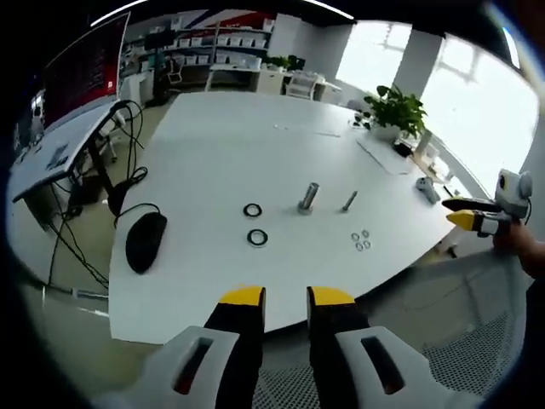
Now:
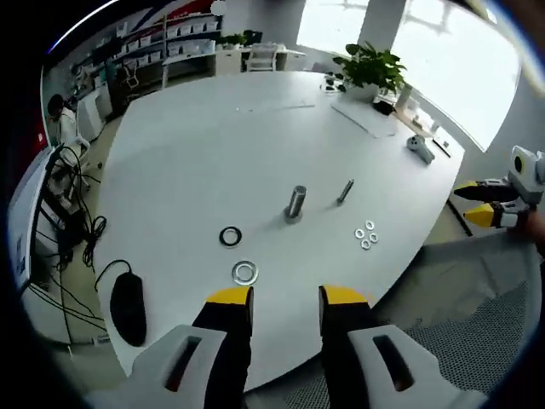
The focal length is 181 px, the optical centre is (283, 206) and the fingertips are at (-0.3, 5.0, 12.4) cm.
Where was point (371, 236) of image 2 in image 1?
[365, 242]
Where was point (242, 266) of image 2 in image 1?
[257, 233]
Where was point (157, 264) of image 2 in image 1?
[184, 215]
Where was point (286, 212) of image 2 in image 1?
[300, 204]
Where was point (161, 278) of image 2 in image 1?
[184, 226]
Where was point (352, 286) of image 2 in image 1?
[341, 287]
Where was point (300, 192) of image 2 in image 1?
[314, 187]
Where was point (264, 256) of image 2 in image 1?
[276, 232]
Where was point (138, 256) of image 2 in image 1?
[169, 205]
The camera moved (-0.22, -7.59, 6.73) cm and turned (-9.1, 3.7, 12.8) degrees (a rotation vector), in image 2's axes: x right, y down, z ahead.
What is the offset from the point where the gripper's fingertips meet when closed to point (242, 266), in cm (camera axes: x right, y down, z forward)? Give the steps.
Same point in image 1: (257, 233)
Lens distortion: small
Corrected for the turn = (257, 233) rotated by (9.1, -3.7, -12.8) degrees = (249, 211)
Disparity in y = 211 - 266 = -55 px
Pixels from centre = 211 - 206 = 5 px
Depth = (focal length · move down - pixels from centre · move ahead) / disparity = (181 · (-7.59) - 5 · 6.73) / (-55) = (-1373.79 - 33.65) / (-55) = -1407.44 / (-55) = 25.6 cm
Right of the camera ≈ -6.1 cm
Down from the camera ≈ 8.9 cm
Offset = (right, down, depth) - fingertips = (-6.1, 8.9, 25.6) - (-0.3, 5.0, 12.4) = (-5.8, 3.9, 13.2) cm
Would the fingertips close on that exact spot? no
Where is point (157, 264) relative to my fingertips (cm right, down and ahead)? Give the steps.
Same point in image 1: (184, 215)
Lens distortion: too large to triangulate
Depth ≈ 22.1 cm
Right of the camera ≈ -19.7 cm
Down from the camera ≈ 9.0 cm
Offset = (right, down, depth) - fingertips = (-19.7, 9.0, 22.1) - (-0.3, 5.0, 12.4) = (-19.4, 4.0, 9.7) cm
Would the fingertips close on that exact spot? no
